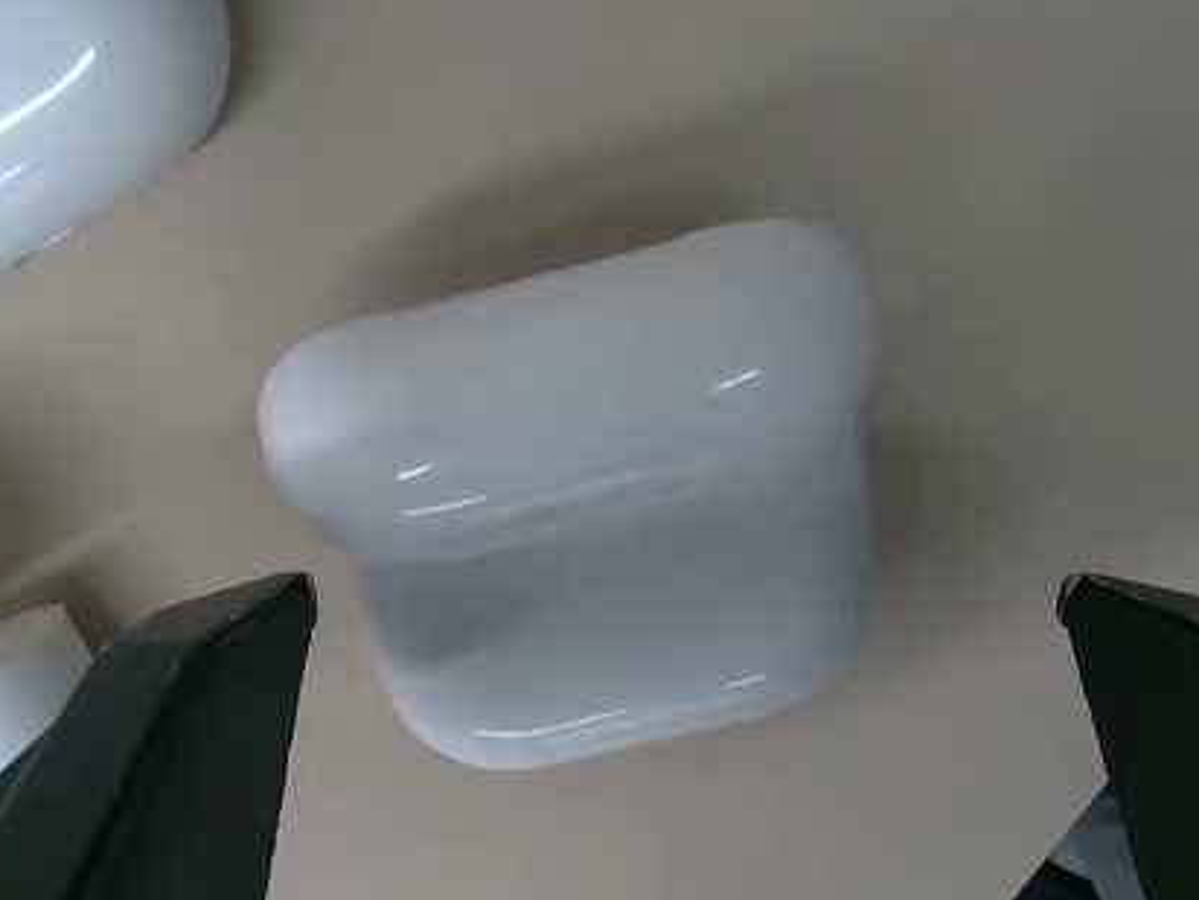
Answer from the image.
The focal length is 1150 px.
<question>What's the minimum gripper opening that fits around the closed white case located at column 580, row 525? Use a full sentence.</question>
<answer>From the image, the width of the closed white case located at column 580, row 525 is estimated at 4.8 cm.</answer>
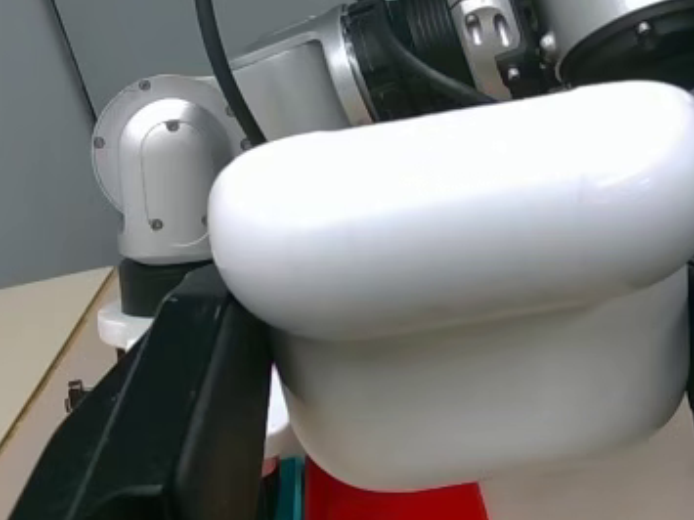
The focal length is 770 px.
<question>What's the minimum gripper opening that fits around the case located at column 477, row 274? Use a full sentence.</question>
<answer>From the image, the width of the case located at column 477, row 274 is estimated at 4.4 cm.</answer>
